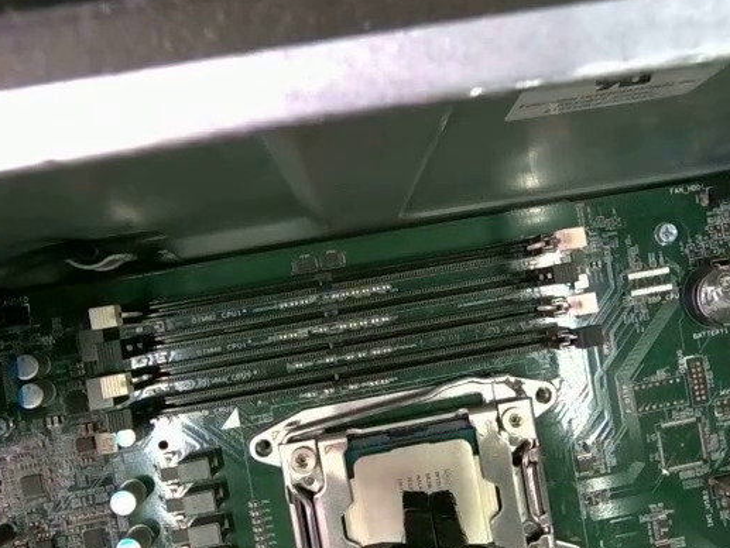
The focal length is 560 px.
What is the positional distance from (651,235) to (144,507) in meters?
0.192

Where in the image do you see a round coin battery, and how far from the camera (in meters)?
(716,291), 0.180 meters

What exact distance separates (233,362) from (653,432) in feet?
0.470

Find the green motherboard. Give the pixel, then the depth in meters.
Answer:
(674,413), 0.184 meters

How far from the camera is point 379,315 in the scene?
18.3 centimetres

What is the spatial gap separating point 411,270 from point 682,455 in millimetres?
113

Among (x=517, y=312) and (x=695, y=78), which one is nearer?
(x=695, y=78)

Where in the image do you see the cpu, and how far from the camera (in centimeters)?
(413, 472), 17.6 centimeters

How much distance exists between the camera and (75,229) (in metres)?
0.138

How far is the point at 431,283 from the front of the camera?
0.603ft

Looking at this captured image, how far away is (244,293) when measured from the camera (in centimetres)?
18.3

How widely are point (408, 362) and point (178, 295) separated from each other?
3.06 inches

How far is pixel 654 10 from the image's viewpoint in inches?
1.51

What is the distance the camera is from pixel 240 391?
182 millimetres

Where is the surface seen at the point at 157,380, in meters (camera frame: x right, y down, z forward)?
(-0.066, 0.034, 0.179)

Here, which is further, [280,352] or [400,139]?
[280,352]

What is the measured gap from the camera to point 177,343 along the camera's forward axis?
0.593ft

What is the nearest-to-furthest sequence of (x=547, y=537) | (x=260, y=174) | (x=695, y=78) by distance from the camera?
(x=695, y=78) < (x=260, y=174) < (x=547, y=537)

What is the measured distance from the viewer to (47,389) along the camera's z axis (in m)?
0.181

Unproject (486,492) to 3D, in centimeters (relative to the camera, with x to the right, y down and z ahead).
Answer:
(3.9, 7.0, 17.6)
